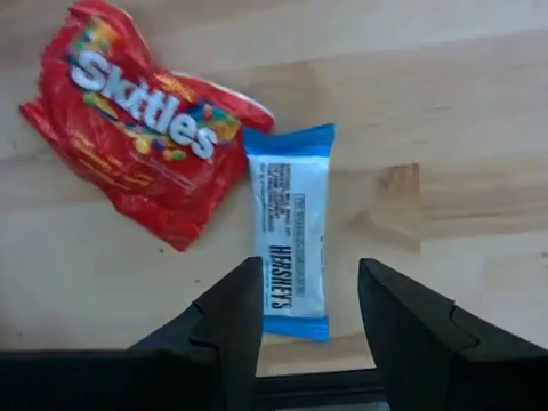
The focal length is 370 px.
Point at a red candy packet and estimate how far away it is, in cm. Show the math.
Position in the image: (138, 126)
Edges: (41, 56), (231, 186)
Apparent size = √((231 − 41)² + (186 − 56)²) = 230 px
True size ≈ 8.0 cm
Distance = focal length × true size / apparent size = 370 × 8.0 / 230 = 12.9 cm
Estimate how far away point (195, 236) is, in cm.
15.7
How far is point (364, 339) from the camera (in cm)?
17.3
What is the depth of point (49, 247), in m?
0.166
